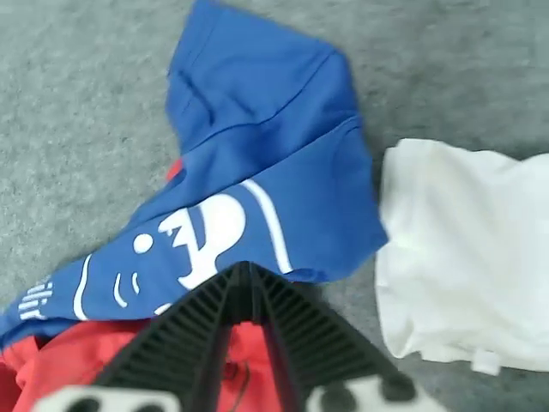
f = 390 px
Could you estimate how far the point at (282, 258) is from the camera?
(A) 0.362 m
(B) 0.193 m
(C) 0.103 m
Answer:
B
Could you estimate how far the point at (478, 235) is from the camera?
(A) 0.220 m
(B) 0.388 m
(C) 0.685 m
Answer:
A
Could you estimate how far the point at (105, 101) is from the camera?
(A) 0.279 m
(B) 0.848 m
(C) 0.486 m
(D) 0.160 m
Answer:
A
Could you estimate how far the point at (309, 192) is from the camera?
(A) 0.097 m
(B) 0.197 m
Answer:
B
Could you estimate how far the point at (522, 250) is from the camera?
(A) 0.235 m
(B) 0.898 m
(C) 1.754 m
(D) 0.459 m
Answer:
A
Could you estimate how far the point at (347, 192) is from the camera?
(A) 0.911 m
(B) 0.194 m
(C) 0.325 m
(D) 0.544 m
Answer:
B
